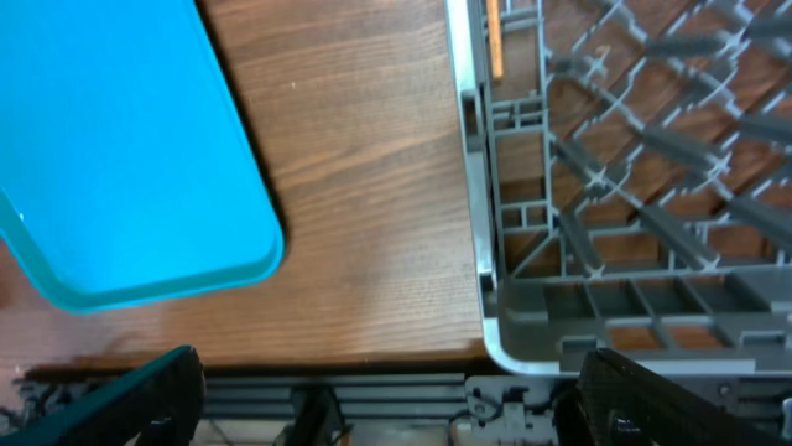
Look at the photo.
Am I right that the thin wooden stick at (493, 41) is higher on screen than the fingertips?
Yes.
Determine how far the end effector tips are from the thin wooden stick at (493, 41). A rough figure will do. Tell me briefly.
That's about 0.22 meters.
